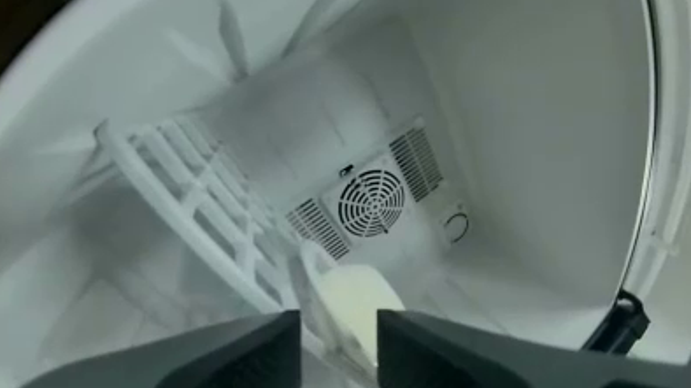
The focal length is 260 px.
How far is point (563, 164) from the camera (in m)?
0.19
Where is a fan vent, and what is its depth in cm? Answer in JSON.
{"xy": [370, 206], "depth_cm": 28.7}
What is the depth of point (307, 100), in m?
0.24
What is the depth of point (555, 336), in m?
0.22
